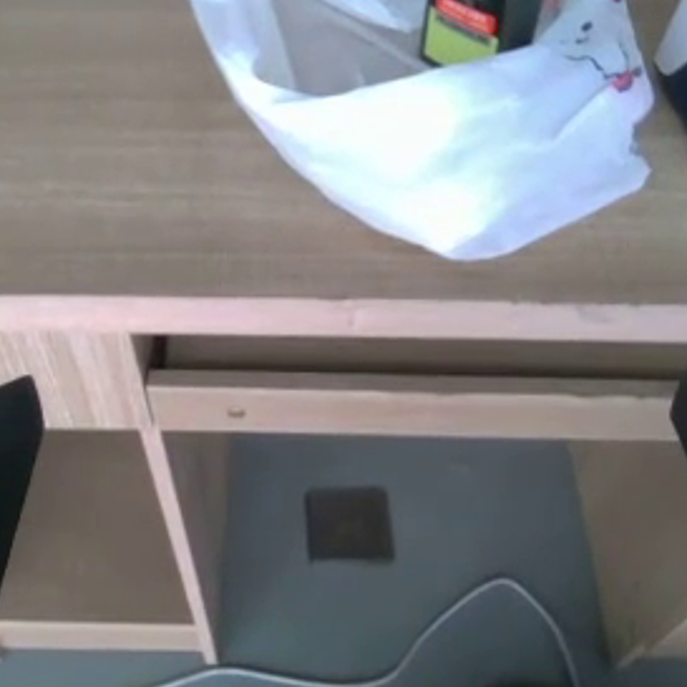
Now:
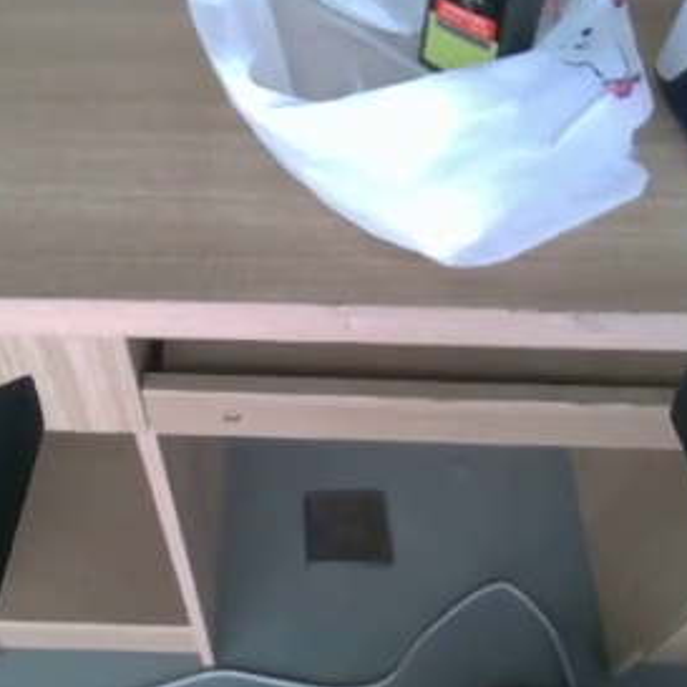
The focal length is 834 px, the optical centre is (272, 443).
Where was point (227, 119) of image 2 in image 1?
[231, 116]
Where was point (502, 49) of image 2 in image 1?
[502, 44]
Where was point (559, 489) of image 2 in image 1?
[560, 485]
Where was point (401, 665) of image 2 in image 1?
[404, 662]
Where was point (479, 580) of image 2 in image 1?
[481, 576]
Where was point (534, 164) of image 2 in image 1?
[536, 158]
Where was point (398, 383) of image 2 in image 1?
[401, 378]
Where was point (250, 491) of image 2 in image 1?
[251, 490]
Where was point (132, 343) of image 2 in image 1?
[136, 339]
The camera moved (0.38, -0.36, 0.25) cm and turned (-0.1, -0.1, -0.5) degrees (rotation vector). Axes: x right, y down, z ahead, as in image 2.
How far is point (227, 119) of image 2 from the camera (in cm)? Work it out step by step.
Same point in image 1: (231, 116)
Lens distortion: small
With the camera's turn undone = (231, 116) rotated by (0.1, 0.1, 0.5) degrees = (235, 114)
Parallax in x = 235 - 227 = 8 px, too small to triangulate
Depth: about 50.1 cm
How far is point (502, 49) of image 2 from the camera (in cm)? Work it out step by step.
Same point in image 1: (502, 44)
Lens distortion: small
With the camera's turn undone = (502, 44) rotated by (0.1, 0.1, 0.5) degrees = (507, 44)
Parallax in x = 507 - 502 = 5 px, too small to triangulate
Depth: about 48.2 cm
